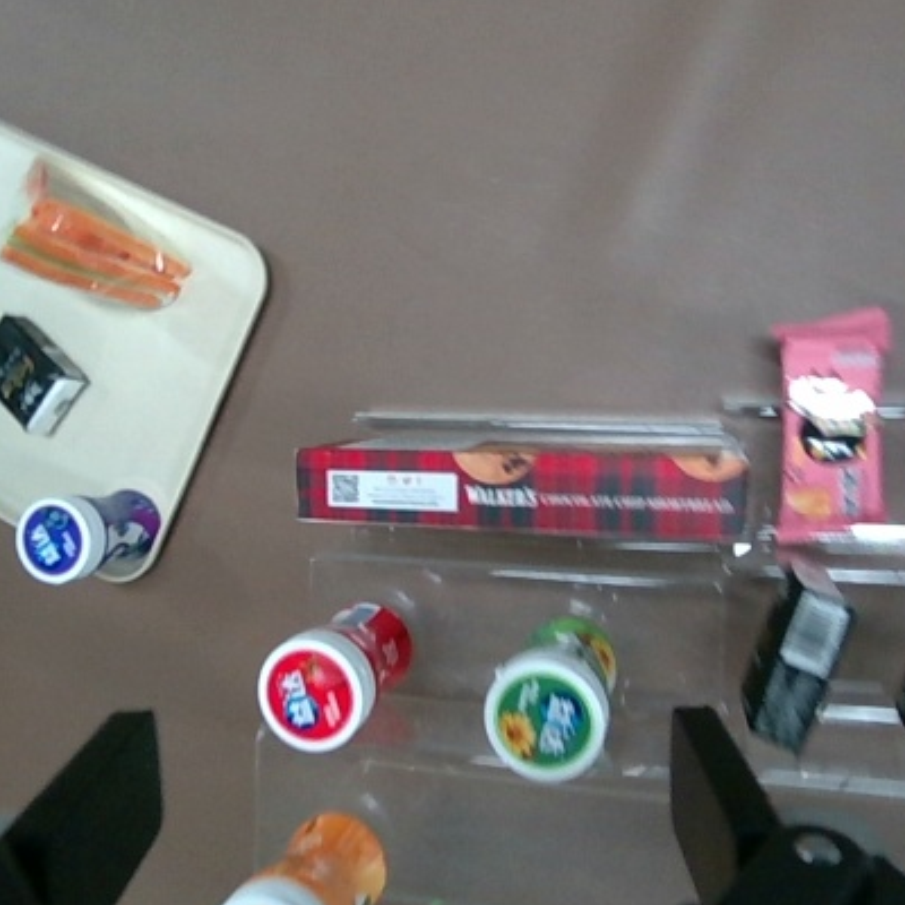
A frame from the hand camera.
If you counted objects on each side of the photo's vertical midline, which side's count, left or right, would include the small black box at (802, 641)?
right
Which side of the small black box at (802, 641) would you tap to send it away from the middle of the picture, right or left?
left
